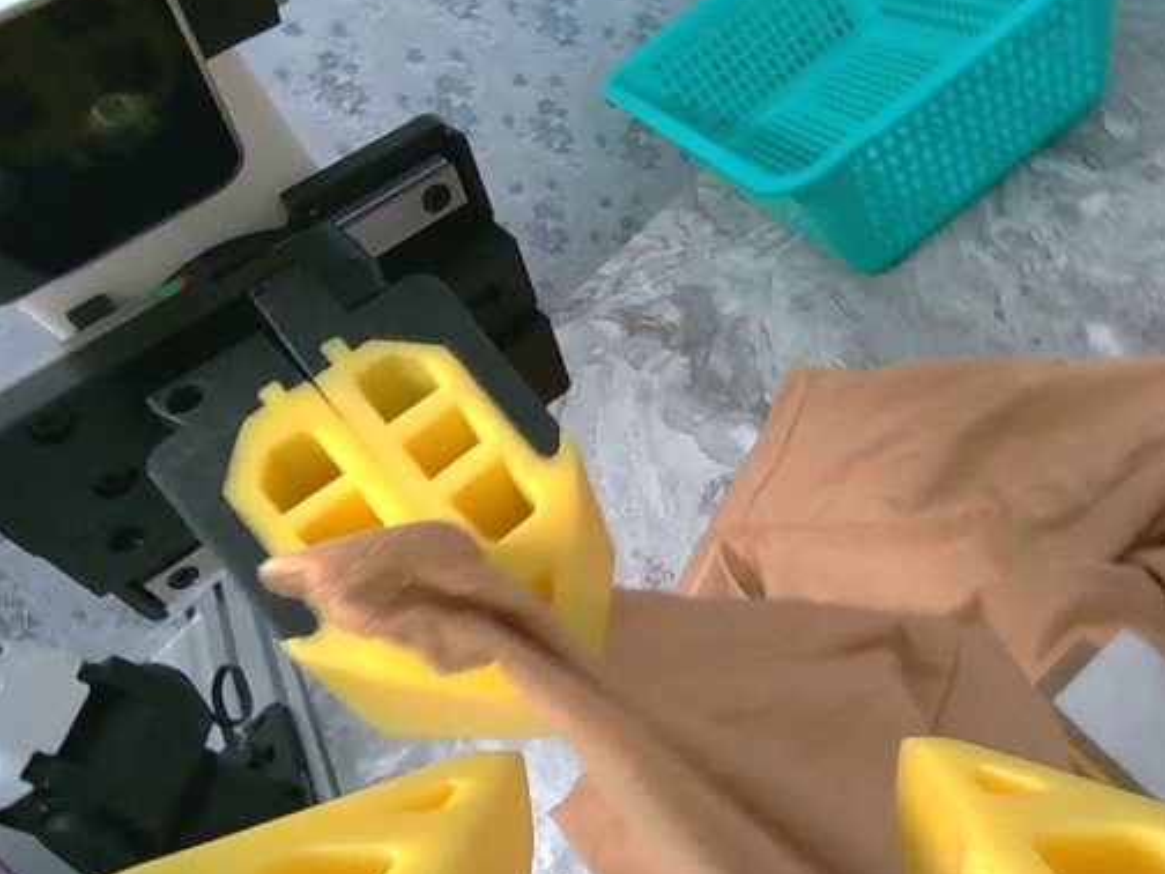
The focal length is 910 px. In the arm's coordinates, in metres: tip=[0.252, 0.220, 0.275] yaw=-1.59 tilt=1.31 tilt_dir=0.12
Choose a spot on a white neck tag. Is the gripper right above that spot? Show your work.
White neck tag: pixel (1149, 724)
Going straight down, the gripper lands: below the picture
Gap right in the picture ≈ 0.046 m
Gap up in the picture ≈ 0.118 m
Picture right, in the arm's axes = (cos(yaw), sin(yaw)) = (cos(-1.59), sin(-1.59)) = (-0.019, -1.000)
Picture up, in the arm's axes = (-sin(yaw), cos(yaw)) = (1.000, -0.019)
Move = gap right · picture right + gap up · picture up = 0.046 · (-0.019, -1.000) + 0.118 · (1.000, -0.019) = (0.117, -0.048) m
New position = tip + move = (0.252, 0.220) + (0.117, -0.048) = (0.369, 0.172) m
Length of the move = √(0.117² + (-0.048)²) = 0.126 m
Lined up (within 0.02 m)? 0.126 ≥ 0.02, so no
